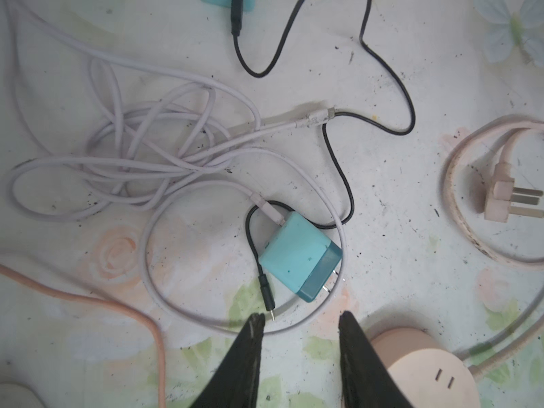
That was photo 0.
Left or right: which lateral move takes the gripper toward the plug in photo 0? Right
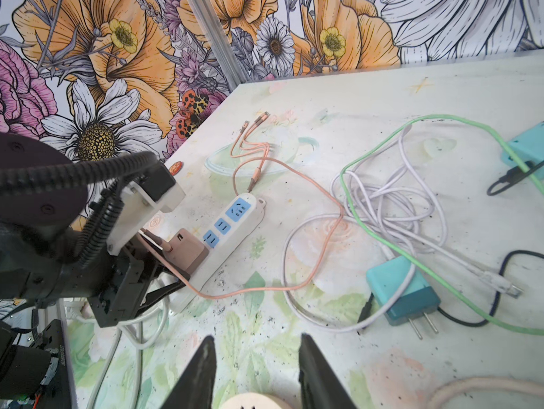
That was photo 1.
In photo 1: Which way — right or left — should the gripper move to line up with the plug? Left
